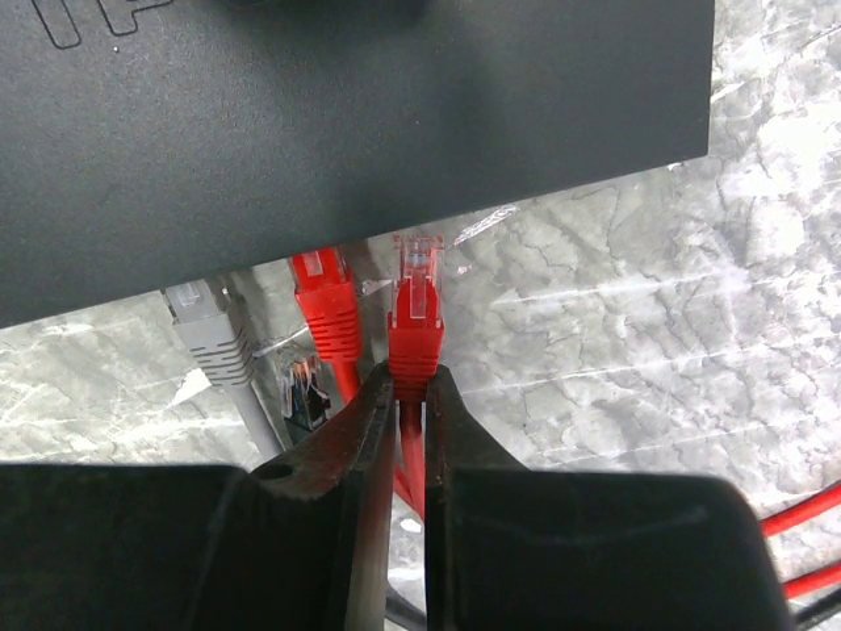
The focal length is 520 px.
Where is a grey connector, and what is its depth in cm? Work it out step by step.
Position in the image: (208, 321)
Edge pixels: (208, 379), (251, 353)
Size in the image = sqrt((251 - 208)^2 + (379 - 353)^2) = 50 px
Real size ≈ 1.2 cm
Depth = focal length * real size / size in the image = 520 * 1.2 / 50 = 12.5 cm
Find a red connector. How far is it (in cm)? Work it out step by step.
Position in the image: (325, 295)
Edge pixels: (310, 330), (359, 320)
Size in the image = sqrt((359 - 310)^2 + (330 - 320)^2) = 50 px
Real size ≈ 1.2 cm
Depth = focal length * real size / size in the image = 520 * 1.2 / 50 = 12.5 cm
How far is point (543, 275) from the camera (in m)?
0.14
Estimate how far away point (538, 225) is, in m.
0.14
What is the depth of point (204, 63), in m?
0.09
